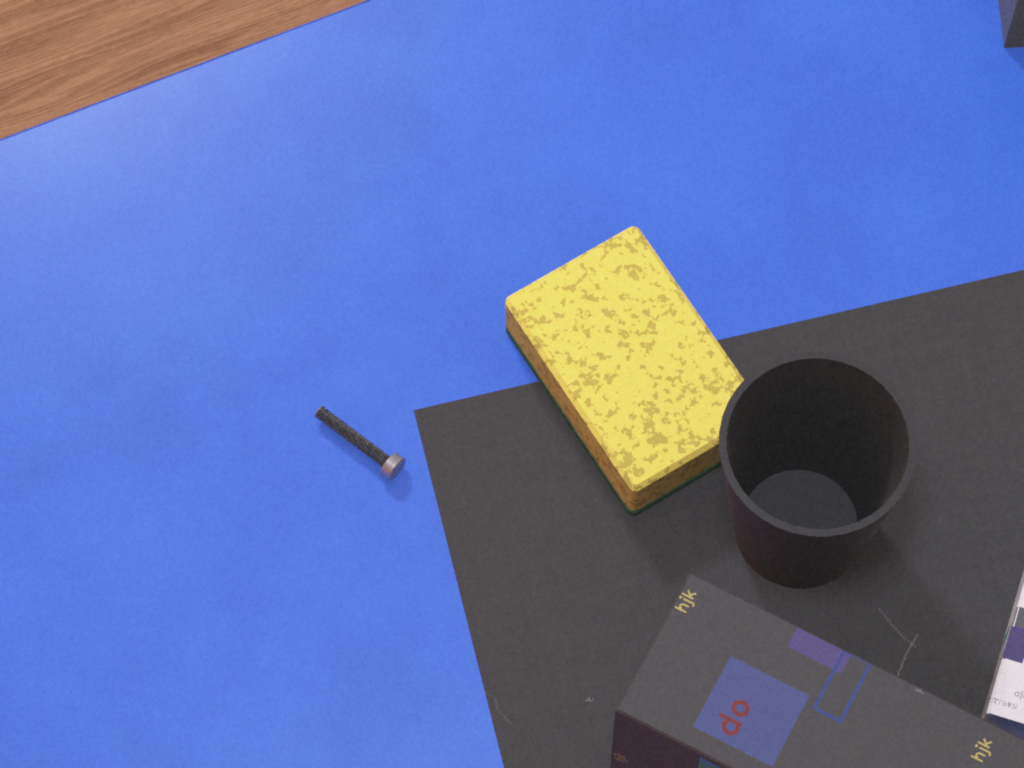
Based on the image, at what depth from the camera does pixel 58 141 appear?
1487 mm

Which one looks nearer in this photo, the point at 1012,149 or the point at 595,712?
the point at 595,712

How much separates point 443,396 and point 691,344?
10.8 centimetres

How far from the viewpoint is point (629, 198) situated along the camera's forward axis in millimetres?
1476

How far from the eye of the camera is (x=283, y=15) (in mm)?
2468

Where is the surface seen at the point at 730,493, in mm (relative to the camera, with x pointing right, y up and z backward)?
(85, -42, -1338)

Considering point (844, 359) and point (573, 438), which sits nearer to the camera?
point (844, 359)

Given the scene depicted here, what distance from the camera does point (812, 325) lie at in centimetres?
145.3

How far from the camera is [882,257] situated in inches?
57.70

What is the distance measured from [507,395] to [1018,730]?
253 mm

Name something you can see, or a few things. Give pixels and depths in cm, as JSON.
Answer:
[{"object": "sponge", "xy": [627, 367], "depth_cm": 141.0}]

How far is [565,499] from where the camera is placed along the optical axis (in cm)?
142.5

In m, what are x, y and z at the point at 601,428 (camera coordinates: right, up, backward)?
(0.036, -0.018, -1.400)

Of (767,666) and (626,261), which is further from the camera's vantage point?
(626,261)

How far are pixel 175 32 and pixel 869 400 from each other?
1.200 metres

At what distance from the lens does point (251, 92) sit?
149.5 centimetres

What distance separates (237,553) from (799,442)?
0.769 ft

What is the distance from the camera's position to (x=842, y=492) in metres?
1.421
